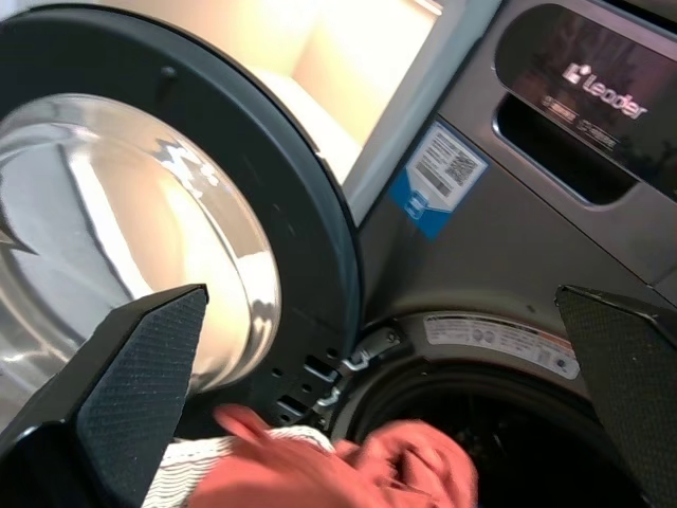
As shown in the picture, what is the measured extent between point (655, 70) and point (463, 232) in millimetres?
143

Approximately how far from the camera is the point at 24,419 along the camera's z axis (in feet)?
0.193

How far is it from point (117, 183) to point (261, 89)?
0.428 feet

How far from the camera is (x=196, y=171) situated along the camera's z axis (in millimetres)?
293

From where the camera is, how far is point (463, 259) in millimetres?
311

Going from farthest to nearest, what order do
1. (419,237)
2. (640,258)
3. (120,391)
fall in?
1. (419,237)
2. (640,258)
3. (120,391)

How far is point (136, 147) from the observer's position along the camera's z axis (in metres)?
0.294

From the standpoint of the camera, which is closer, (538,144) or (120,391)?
(120,391)

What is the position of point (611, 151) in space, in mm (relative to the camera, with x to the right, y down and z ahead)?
(162, -62, 237)

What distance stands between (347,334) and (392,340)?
0.182 ft

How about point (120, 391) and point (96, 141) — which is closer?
point (120, 391)

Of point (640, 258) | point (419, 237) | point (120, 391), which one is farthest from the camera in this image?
point (419, 237)

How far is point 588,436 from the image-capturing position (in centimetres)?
27.1

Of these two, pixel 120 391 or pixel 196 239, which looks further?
pixel 196 239

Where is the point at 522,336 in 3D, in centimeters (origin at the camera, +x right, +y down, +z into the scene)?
(13.2, 5.5, 28.8)

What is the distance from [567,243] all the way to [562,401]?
4.29 inches

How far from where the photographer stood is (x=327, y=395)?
0.398 m

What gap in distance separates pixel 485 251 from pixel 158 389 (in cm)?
26.1

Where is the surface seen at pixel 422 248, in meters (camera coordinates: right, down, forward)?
(0.072, -0.008, 0.335)

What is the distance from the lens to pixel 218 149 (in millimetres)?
284

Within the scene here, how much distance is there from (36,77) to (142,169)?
0.091 meters

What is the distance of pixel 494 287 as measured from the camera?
0.297 metres

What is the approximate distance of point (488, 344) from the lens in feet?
1.016
